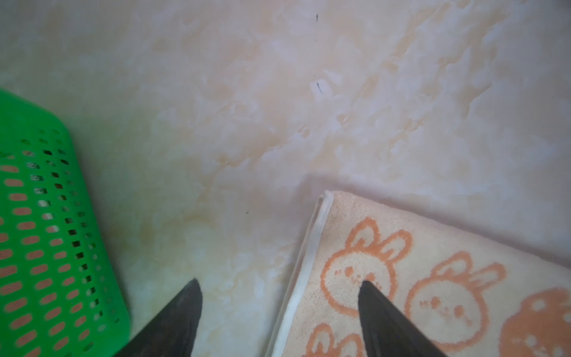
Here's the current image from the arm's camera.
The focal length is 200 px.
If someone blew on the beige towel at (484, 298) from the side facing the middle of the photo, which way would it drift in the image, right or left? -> right
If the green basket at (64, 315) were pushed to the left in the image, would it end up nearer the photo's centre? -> no
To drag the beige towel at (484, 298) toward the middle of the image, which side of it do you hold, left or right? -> left
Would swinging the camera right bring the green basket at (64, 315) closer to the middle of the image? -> no
